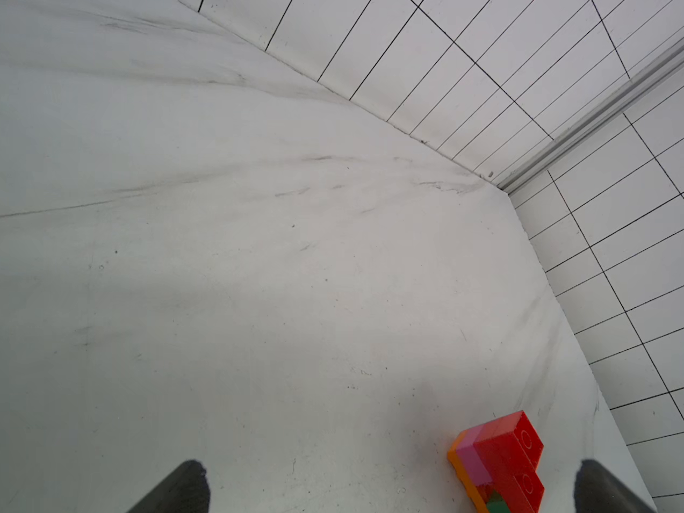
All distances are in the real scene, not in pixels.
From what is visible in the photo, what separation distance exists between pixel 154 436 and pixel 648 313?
741 millimetres

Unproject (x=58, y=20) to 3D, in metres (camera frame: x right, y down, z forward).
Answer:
(-0.193, -0.152, 0.286)

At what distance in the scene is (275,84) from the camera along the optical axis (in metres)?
0.42

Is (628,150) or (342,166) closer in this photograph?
(342,166)

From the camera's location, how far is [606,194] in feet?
2.16

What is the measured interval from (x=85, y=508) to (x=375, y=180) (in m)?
0.38

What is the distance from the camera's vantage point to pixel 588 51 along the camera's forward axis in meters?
0.56

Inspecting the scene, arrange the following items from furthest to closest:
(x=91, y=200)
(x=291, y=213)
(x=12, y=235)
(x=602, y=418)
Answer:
(x=602, y=418)
(x=291, y=213)
(x=91, y=200)
(x=12, y=235)

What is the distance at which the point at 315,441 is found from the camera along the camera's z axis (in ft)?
0.78

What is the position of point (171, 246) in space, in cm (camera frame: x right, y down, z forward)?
(-10.7, -0.5, 24.9)

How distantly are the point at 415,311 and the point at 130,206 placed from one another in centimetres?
25.6

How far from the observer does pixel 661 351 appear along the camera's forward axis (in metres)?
0.55

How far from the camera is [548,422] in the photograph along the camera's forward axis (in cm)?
42.8

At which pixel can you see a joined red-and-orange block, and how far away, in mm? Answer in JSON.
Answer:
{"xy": [502, 466], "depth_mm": 263}

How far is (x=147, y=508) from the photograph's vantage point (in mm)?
80

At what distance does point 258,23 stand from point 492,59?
34.4 centimetres

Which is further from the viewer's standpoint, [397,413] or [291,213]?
[291,213]

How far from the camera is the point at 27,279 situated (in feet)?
0.65
